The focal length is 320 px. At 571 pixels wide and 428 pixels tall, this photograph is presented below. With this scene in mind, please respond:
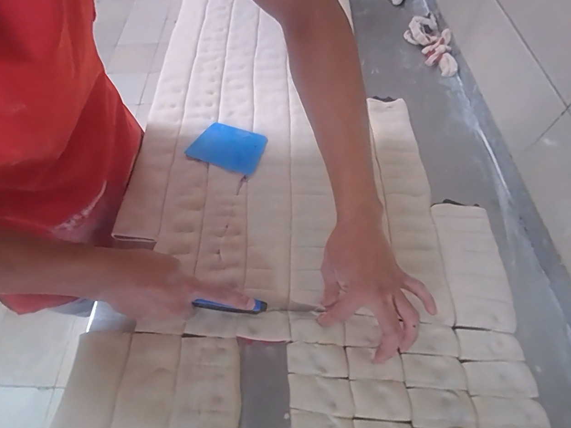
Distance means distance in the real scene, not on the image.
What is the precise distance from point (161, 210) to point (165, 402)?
265 mm

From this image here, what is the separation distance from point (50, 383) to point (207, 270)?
110.8cm

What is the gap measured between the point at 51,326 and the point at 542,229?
4.966ft

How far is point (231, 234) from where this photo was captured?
1.543ft

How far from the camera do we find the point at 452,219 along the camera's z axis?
487mm

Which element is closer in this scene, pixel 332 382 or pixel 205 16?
pixel 332 382

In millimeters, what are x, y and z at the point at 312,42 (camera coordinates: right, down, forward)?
(27, -180, 342)

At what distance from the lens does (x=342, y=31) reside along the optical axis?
1.130 ft

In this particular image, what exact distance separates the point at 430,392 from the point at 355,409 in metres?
0.085

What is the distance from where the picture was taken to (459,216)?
49.1cm

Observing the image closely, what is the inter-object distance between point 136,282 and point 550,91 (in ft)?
1.876

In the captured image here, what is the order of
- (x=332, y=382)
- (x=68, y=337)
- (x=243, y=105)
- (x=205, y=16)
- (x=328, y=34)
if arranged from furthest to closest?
(x=68, y=337), (x=205, y=16), (x=243, y=105), (x=332, y=382), (x=328, y=34)

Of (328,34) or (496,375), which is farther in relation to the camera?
(496,375)

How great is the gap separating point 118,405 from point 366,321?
30.9 centimetres

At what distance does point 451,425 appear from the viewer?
356 millimetres

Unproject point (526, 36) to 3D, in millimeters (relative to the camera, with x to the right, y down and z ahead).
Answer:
(343, -256, 501)

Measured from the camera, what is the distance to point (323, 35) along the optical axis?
1.100 feet

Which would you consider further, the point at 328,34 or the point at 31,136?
the point at 328,34

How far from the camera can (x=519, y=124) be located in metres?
0.520

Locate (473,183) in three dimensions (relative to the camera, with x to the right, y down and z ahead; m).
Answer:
(0.290, -0.048, 0.535)

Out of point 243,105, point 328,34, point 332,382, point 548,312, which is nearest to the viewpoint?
point 328,34

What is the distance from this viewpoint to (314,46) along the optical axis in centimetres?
34.3

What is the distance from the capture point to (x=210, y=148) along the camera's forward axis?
549 millimetres
